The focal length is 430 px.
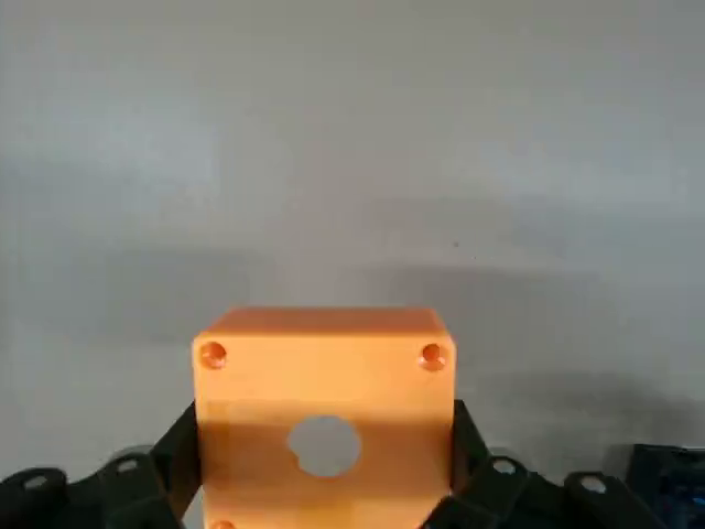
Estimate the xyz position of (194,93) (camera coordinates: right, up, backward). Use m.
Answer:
(-0.117, 0.130, -0.310)

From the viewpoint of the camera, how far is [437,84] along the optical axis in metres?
0.31

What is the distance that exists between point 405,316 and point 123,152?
0.28m

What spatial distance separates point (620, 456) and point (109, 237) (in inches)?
18.22

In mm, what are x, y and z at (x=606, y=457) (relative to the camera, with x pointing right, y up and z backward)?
(220, -163, -369)

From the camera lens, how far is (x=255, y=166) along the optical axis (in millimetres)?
320

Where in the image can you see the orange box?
[324, 414]

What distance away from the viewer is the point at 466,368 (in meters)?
0.35

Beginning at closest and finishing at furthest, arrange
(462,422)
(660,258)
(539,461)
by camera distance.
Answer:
1. (462,422)
2. (660,258)
3. (539,461)

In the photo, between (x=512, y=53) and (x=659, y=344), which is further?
(x=659, y=344)

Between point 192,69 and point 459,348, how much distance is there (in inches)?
11.61

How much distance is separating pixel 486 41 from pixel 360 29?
9.1cm

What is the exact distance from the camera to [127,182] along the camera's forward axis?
32.0cm

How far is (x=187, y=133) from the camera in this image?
315 millimetres

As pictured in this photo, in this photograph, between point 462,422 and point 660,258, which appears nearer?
point 462,422

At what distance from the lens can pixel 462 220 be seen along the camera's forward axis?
0.33m

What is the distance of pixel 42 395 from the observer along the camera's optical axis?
34.8 cm

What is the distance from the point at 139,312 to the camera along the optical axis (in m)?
0.34
